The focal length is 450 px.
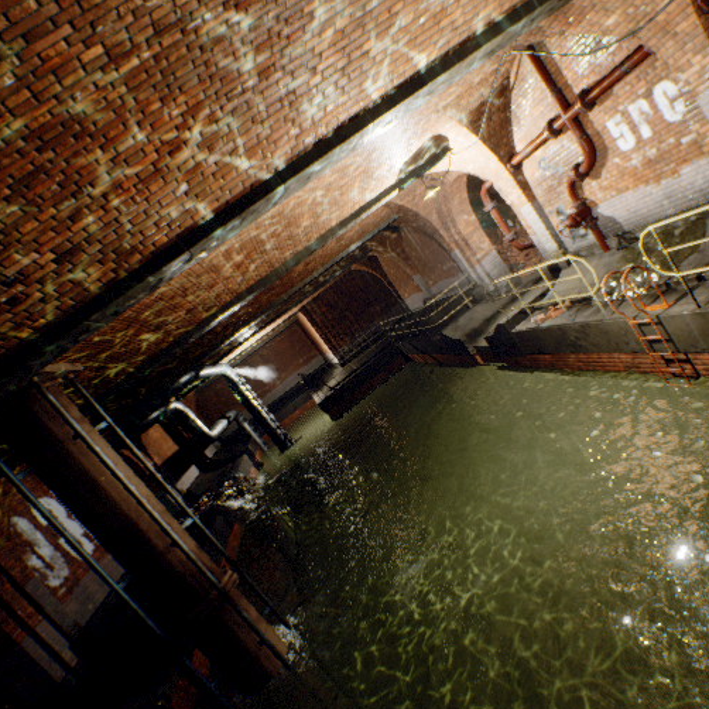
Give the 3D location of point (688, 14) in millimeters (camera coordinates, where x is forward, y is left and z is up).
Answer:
(5787, -4274, 4311)

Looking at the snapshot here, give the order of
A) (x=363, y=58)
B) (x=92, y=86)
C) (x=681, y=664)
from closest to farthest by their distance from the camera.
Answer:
(x=92, y=86), (x=363, y=58), (x=681, y=664)

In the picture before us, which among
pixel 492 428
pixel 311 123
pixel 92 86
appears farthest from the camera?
pixel 492 428

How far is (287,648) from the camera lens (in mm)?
7525

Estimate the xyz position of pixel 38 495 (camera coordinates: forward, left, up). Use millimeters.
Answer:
(11994, 8164, -3692)

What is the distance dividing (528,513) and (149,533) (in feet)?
33.9

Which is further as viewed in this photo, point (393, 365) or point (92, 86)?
point (393, 365)

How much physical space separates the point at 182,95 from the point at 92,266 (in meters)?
1.86

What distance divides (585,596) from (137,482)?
9307 mm

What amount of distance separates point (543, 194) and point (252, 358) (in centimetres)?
2688

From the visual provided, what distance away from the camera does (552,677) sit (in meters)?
8.45

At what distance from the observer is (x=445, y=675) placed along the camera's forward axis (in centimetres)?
1005

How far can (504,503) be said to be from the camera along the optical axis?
1403 cm

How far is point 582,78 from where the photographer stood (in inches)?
314

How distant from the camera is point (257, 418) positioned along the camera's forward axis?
2432cm

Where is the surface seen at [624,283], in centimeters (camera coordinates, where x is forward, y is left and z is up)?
(800, -490, 127)

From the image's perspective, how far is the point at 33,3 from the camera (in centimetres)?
224

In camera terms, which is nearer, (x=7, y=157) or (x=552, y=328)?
(x=7, y=157)

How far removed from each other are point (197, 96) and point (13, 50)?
1357mm

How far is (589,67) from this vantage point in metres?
7.74

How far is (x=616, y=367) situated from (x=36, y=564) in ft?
42.8

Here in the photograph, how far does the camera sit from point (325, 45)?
401 centimetres

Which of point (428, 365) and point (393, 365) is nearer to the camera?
point (428, 365)
